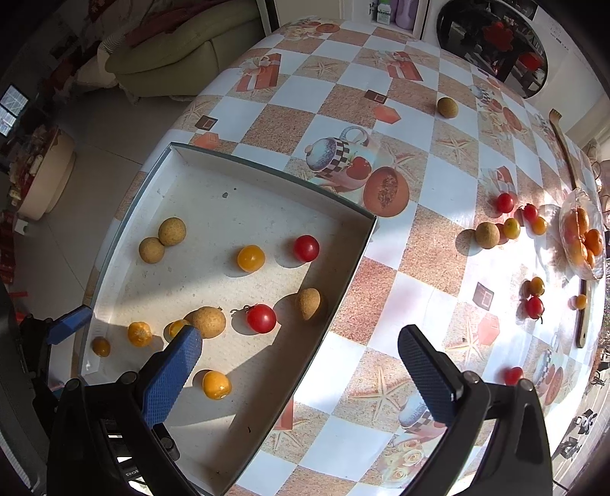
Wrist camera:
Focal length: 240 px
Where should a robot be, left or right of the small tan fruit seen at (488, 233), to push it away from the side edge of the picture it's nearest?
right
If the camera were pointing due south, would the small tan fruit seen at (488, 233) be east or west of the tan round fruit seen at (172, 229)?
west
If this photo were placed immediately to the left of another photo, would the tan round fruit seen at (172, 229) be closer to the join than to this photo's outer edge?
no
